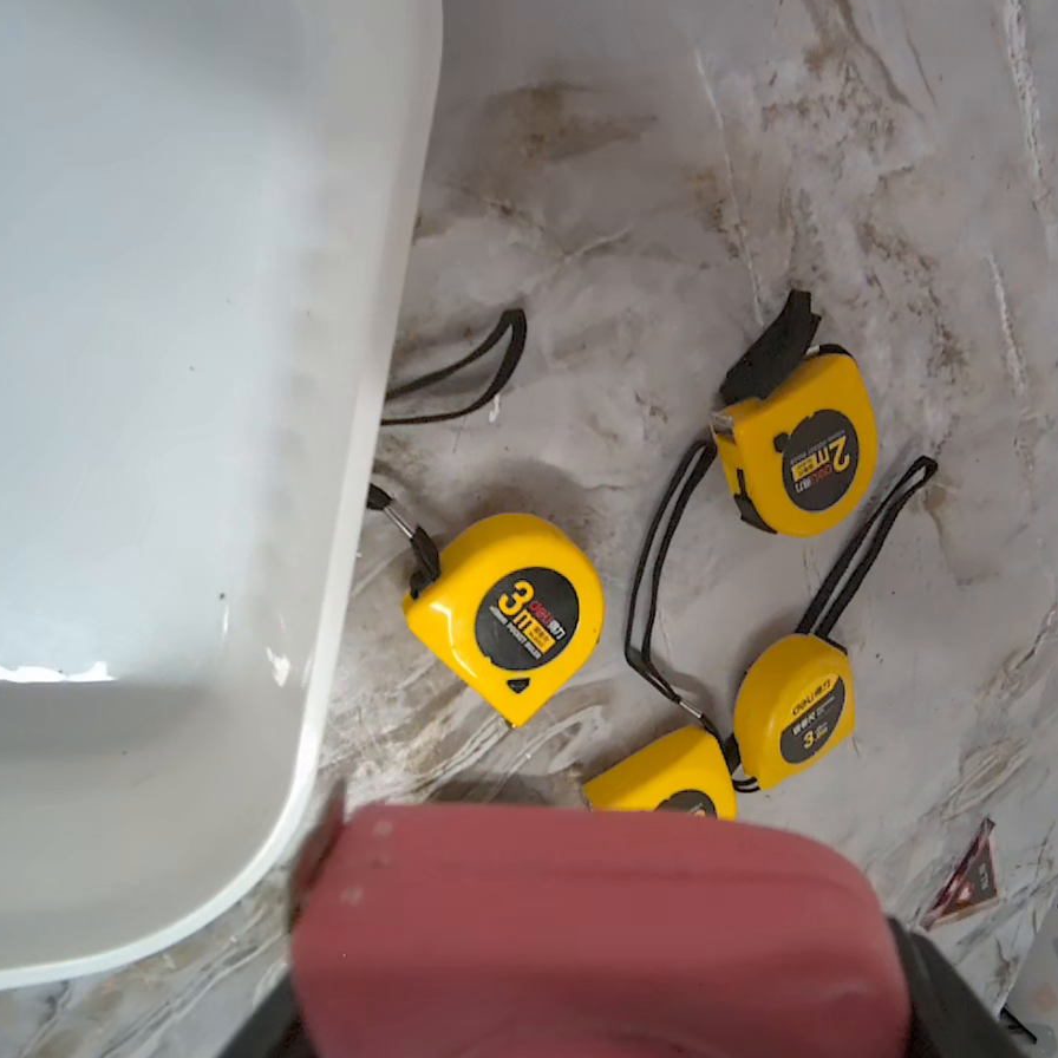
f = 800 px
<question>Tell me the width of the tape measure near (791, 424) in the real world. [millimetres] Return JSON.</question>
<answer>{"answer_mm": 60}</answer>
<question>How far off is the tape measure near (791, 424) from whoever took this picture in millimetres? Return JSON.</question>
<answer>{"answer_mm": 280}</answer>
